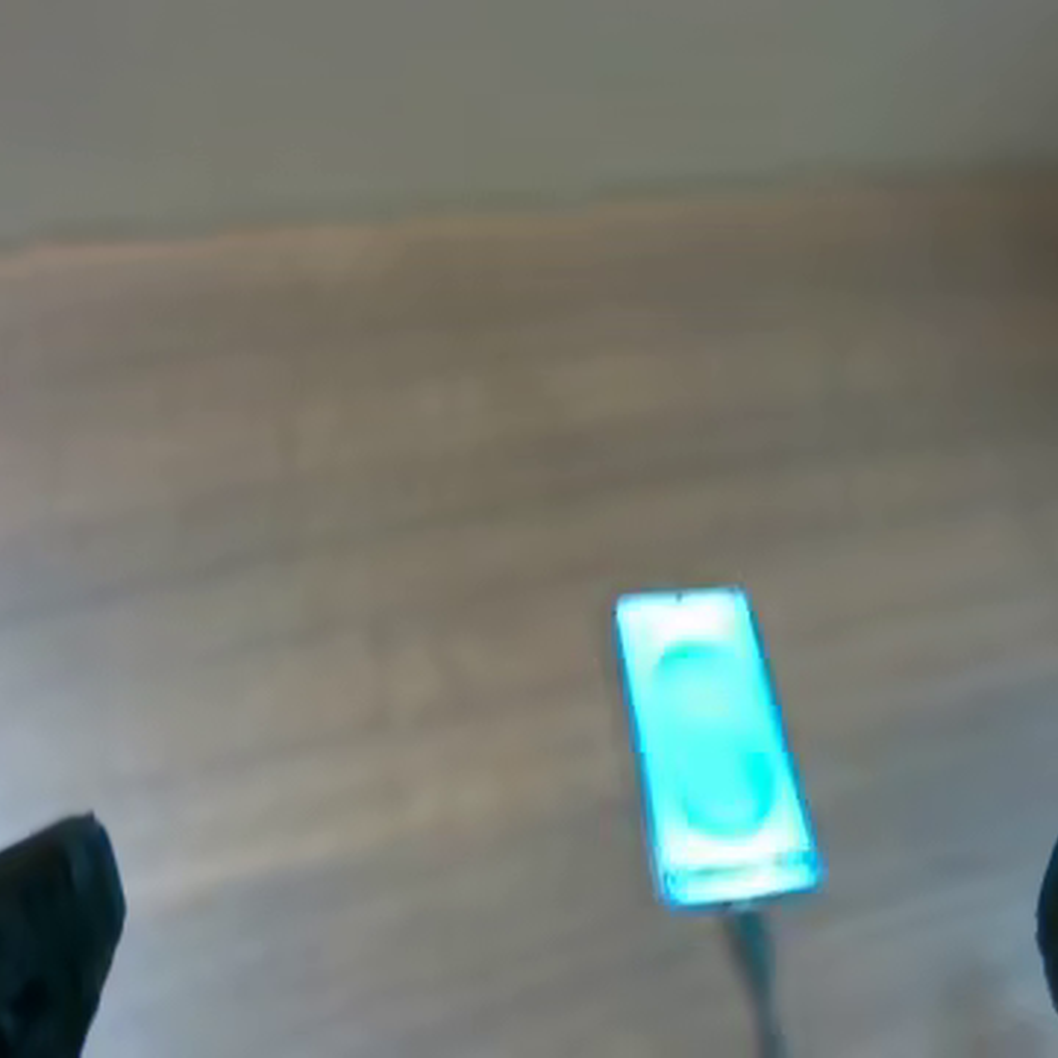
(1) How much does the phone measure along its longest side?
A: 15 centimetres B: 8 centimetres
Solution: A
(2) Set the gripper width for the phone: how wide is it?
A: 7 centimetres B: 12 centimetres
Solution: A
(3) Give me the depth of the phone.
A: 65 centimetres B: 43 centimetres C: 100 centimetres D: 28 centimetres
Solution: B
